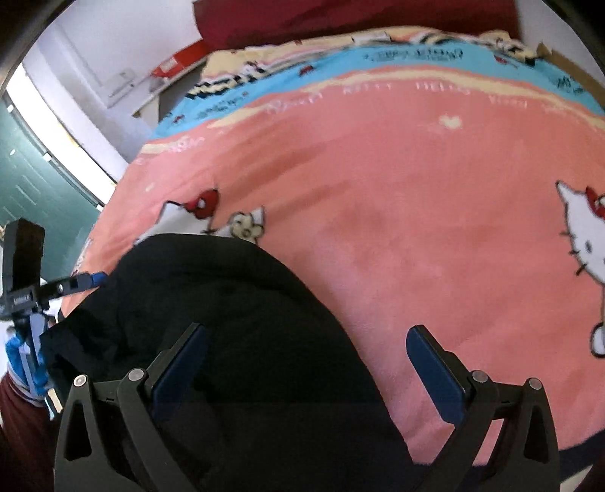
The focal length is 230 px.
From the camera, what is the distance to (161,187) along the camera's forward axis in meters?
0.376

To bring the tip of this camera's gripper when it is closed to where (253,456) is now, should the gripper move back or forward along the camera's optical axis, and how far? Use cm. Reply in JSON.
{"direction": "back", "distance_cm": 3.9}

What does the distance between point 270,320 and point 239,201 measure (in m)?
0.176

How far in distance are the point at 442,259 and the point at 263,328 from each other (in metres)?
0.143

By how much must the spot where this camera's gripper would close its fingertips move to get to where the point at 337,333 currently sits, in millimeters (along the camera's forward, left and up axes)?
(24, -19, -13)

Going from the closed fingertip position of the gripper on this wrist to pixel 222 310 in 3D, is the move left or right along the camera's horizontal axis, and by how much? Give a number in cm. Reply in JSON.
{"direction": "left", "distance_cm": 6.0}

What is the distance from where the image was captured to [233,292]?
162 mm

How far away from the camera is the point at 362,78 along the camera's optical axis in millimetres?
346

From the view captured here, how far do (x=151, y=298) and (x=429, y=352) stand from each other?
0.691 feet

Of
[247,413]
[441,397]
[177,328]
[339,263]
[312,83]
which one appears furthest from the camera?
[312,83]

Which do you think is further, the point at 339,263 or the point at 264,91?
the point at 264,91

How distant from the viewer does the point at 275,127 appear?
0.331 metres

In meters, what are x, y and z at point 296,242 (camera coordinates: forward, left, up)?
(0.221, 0.011, 0.017)

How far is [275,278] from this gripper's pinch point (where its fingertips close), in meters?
0.056

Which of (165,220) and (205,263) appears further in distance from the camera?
(165,220)

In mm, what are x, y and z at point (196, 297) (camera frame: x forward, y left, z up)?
(162, 84, -28)

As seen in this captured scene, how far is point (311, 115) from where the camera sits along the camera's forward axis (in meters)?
0.317

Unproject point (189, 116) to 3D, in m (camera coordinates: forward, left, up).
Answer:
(0.606, 0.399, 0.486)

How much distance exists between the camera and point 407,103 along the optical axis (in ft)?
0.885

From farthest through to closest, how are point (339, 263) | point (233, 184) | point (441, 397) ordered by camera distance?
point (233, 184) > point (339, 263) > point (441, 397)

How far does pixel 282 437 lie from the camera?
0.324ft

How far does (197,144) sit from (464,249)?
50.5 cm

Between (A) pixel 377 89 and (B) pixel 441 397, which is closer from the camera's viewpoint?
(B) pixel 441 397

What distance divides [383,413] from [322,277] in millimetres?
118

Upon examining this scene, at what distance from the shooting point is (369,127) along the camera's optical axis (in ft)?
0.861

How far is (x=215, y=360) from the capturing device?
0.131 meters

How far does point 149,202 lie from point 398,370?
1.547ft
